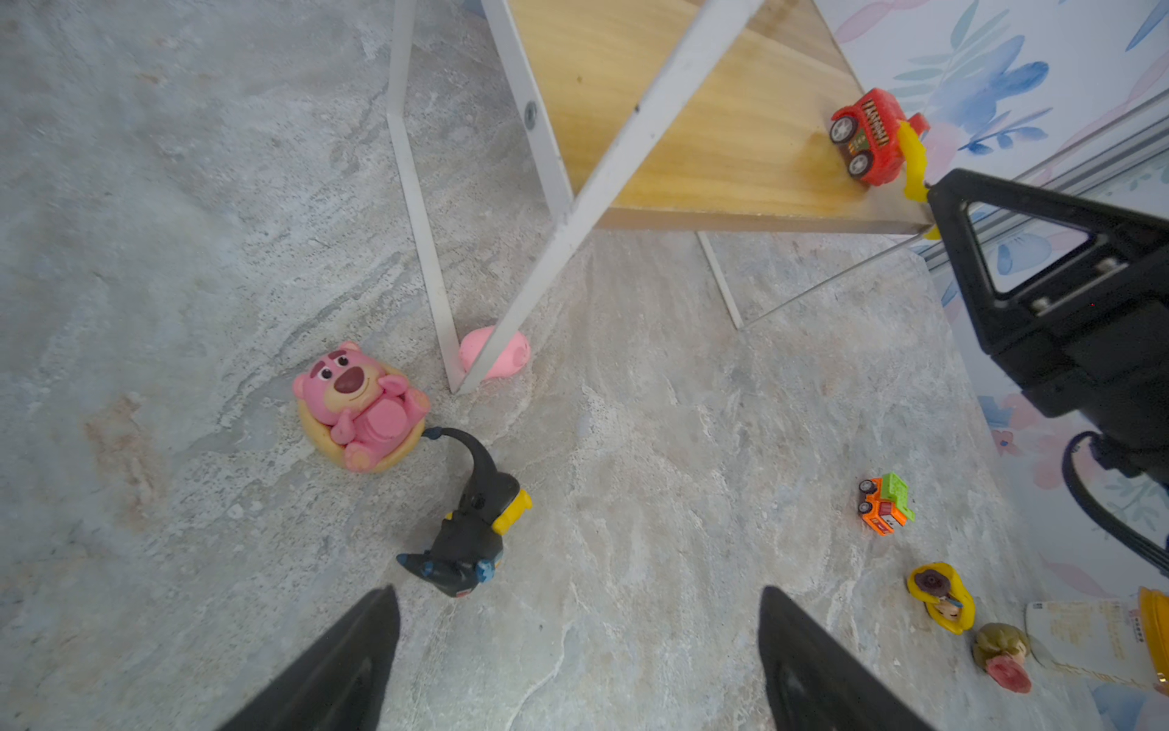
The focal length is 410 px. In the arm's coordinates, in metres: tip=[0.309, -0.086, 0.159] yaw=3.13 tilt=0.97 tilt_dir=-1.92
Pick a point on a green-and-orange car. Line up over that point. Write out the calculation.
Green-and-orange car: at (885, 505)
Spot straight below the gripper: (461, 594)
Error right in the picture ~ 0.389 m
Error up in the picture ~ 0.059 m
Picture right, in the arm's axes = (cos(yaw), sin(yaw)) = (cos(3.13), sin(3.13)) = (-1.000, 0.012)
Picture up, in the arm's axes = (-sin(yaw), cos(yaw)) = (-0.012, -1.000)
Move = error right * picture right + error up * picture up = 0.389 * (-1.000, 0.012) + 0.059 * (-0.012, -1.000) = (-0.390, -0.054) m
Goal = tip + move = (0.309, -0.086) + (-0.390, -0.054) = (-0.081, -0.140) m
Length of the move = sqrt((-0.390)**2 + (-0.054)**2) = 0.394 m
Lined up already (within 0.02 m)? 0.394 >= 0.02, so no
